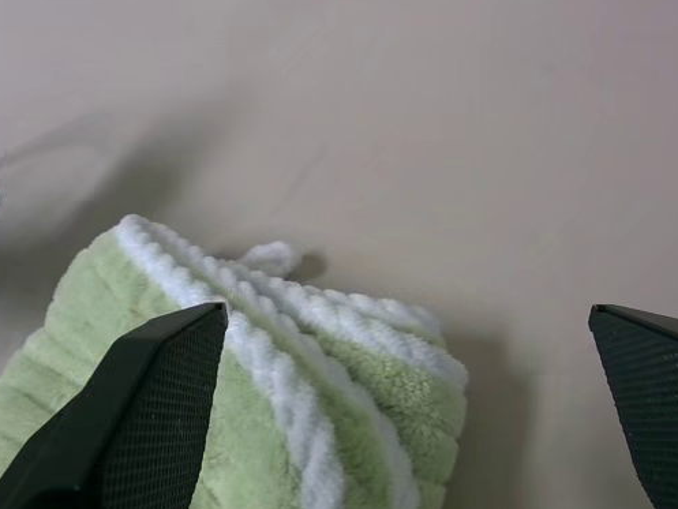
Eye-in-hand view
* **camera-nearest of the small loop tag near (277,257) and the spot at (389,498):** spot at (389,498)
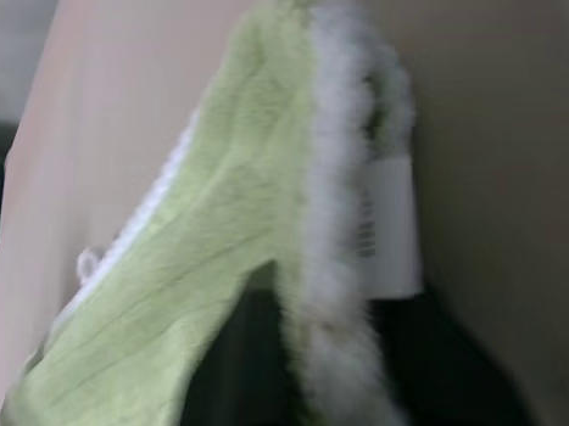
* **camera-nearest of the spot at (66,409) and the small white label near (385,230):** small white label near (385,230)
